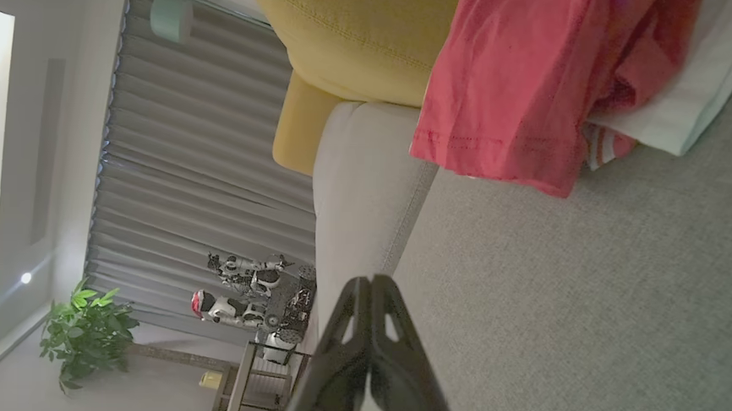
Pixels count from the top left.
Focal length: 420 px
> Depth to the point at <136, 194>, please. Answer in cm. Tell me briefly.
Seen from the camera, the point at <136, 194> lies at a depth of 379.5 centimetres.
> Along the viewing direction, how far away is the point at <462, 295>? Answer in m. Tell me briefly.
The point at <462, 295> sits 0.281 metres from the camera.
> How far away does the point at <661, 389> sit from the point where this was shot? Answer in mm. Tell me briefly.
The point at <661, 389> has a depth from the camera of 140 millimetres.
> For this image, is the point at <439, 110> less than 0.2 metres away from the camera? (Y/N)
N
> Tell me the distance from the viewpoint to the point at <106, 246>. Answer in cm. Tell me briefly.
In this image, the depth of the point at <106, 246> is roughly 386.9 centimetres.
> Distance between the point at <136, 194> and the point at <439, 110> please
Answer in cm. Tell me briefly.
The Euclidean distance from the point at <136, 194> to the point at <439, 110> measures 411.7 centimetres.
